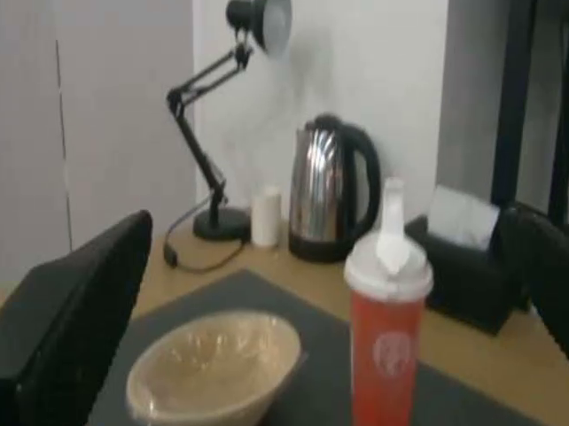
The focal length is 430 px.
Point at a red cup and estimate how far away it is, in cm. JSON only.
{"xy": [388, 352], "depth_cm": 42.3}
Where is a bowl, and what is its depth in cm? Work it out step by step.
Position in the image: (214, 377)
Opposite edges: (165, 334), (265, 413)
Span in pixels = sqrt((265 - 165)**2 + (413 - 334)**2) = 127 px
True span ~ 15.3 cm
Distance = focal length * true span / span in pixels = 430 * 15.3 / 127 = 51.8 cm
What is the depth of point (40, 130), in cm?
125.3
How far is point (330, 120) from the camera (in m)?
0.95
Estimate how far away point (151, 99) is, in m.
1.41
